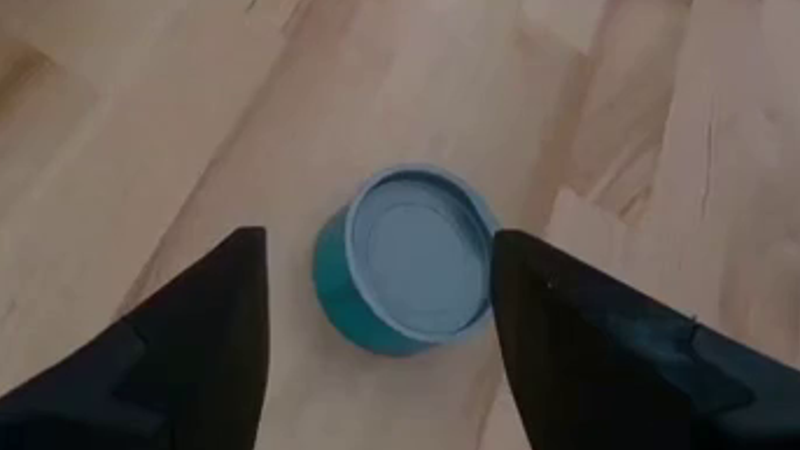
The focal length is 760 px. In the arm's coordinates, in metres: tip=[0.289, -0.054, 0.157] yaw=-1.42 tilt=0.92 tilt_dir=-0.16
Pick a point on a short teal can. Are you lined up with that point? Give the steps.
Short teal can: at (402, 248)
Spot straight below the gripper: (162, 432)
Offset right in the picture: about 0.075 m
Offset up in the picture: about 0.063 m
Picture right, in the arm's axes = (cos(yaw), sin(yaw)) = (cos(-1.42), sin(-1.42)) = (0.150, -0.989)
Picture up, in the arm's axes = (-sin(yaw), cos(yaw)) = (0.989, 0.150)
Move = offset right * picture right + offset up * picture up = 0.075 * (0.150, -0.989) + 0.063 * (0.989, 0.150) = (0.074, -0.065) m
Target = tip + move = (0.289, -0.054) + (0.074, -0.065) = (0.363, -0.119) m
Length of the move = sqrt(0.074^2 + (-0.065)^2) = 0.098 m
Lined up (within 0.02 m)? 0.098 >= 0.02, so no
